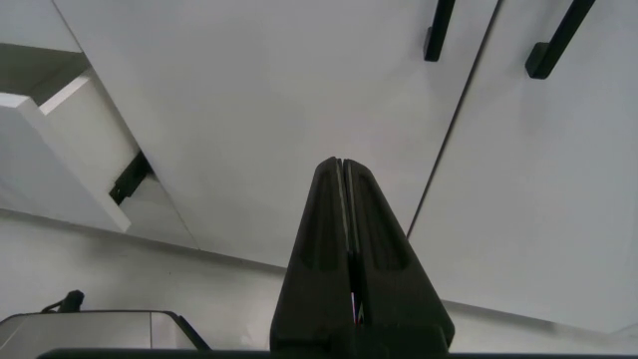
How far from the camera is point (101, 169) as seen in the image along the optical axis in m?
0.423

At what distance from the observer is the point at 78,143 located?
0.386 m

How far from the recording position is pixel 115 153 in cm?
43.8

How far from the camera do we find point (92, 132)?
400 millimetres

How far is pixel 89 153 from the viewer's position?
40.1cm

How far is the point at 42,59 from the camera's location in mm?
369
